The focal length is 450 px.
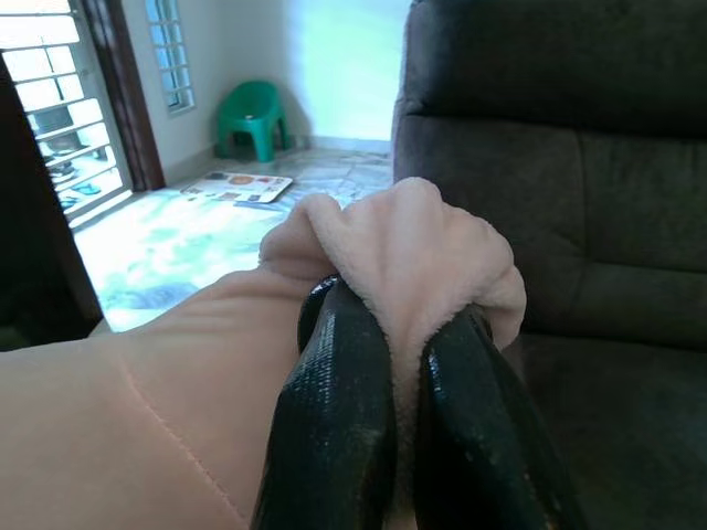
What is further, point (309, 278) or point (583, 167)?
point (583, 167)

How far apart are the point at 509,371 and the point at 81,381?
0.09m

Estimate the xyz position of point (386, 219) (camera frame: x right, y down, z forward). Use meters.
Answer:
(0.007, -0.009, 0.094)

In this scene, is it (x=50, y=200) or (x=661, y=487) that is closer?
(x=661, y=487)

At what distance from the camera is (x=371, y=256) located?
0.08 metres

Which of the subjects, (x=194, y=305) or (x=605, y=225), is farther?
(x=605, y=225)

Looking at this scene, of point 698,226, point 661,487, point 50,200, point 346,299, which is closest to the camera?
point 346,299

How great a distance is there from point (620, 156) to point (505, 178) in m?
0.17

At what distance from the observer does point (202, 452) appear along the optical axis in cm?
9.0

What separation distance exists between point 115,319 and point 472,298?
1.01m

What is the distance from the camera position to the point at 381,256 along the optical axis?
0.08 meters

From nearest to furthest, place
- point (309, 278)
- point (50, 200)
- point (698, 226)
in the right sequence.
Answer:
point (309, 278), point (698, 226), point (50, 200)

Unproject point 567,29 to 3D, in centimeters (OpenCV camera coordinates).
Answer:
(29.5, -31.8, 61.1)

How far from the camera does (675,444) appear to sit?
0.52 m

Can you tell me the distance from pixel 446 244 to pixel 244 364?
0.05 meters

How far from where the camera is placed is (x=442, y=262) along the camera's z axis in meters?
0.08

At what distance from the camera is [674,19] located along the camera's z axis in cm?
58.3

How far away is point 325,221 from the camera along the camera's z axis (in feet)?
0.31

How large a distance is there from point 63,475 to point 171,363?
0.093 ft

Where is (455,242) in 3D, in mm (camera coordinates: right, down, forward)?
(21, -4, 89)

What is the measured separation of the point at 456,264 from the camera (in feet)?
0.27

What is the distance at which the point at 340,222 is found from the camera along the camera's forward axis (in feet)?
0.30

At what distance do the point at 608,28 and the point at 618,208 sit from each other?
0.25 meters
